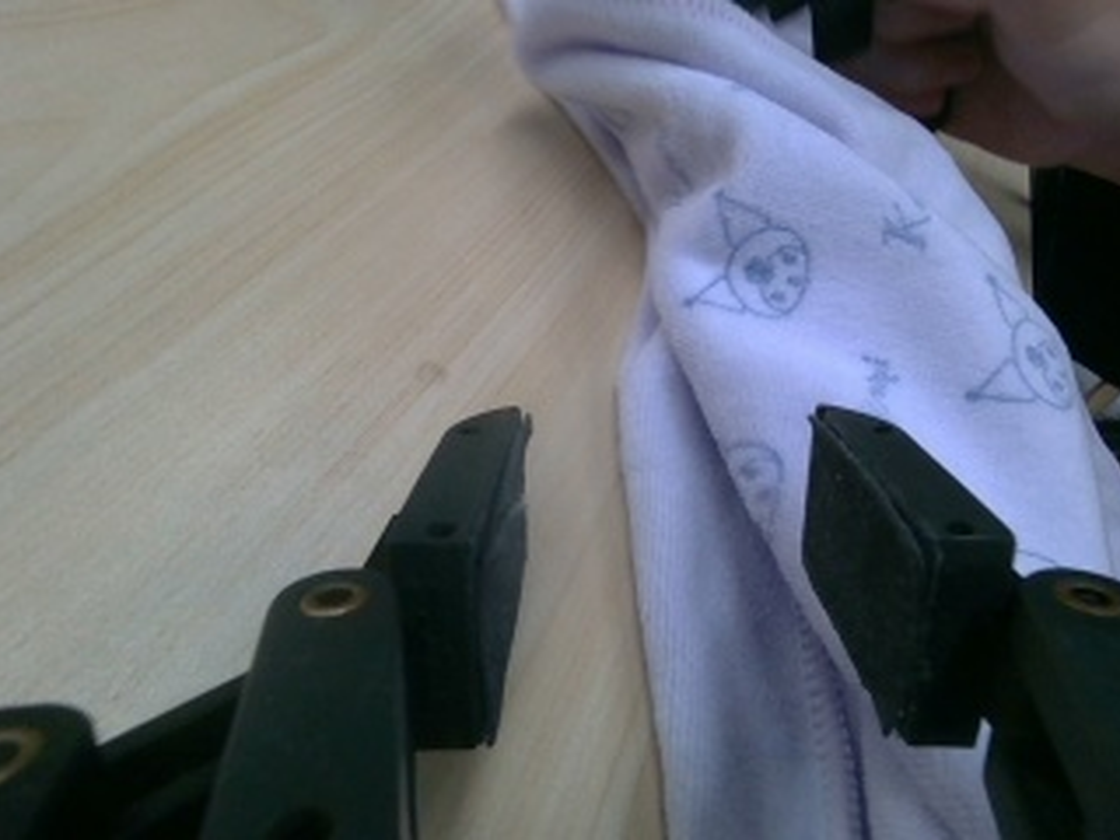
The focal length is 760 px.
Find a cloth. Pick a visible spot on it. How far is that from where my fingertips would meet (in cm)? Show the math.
Where the fingertips would meet: pixel (660, 470), depth ~ 11.4 cm
Cloth: pixel (834, 292), depth ~ 16.3 cm
Forward = object depth - fingertip depth = 16.3 - 11.4 = 4.9 cm
Right of the fingertips ~ 4.2 cm
Down from the fingertips ~ -3.5 cm
Total distance = sqrt(forward**2 + right**2 + down**2) = sqrt(4.9**2 + 4.2**2 + (-3.5)**2) = 7.3 cm
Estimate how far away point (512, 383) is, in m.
0.165
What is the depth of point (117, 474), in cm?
12.2
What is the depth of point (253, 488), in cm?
13.0
